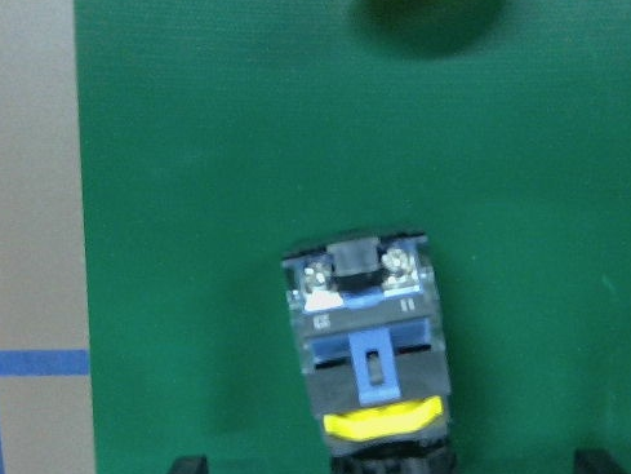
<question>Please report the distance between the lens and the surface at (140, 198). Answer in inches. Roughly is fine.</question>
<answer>Its depth is about 6 inches.</answer>
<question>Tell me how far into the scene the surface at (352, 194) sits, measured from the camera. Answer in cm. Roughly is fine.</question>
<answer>About 14 centimetres.</answer>
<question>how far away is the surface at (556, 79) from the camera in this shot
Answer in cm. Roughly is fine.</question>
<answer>Looks like 14 centimetres.</answer>
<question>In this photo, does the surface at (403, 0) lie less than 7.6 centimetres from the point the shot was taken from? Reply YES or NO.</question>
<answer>NO</answer>
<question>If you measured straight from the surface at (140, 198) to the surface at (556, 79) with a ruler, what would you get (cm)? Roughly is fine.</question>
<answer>Estimated: 10 centimetres.</answer>
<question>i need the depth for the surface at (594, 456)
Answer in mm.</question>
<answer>I'd say 134 millimetres.</answer>
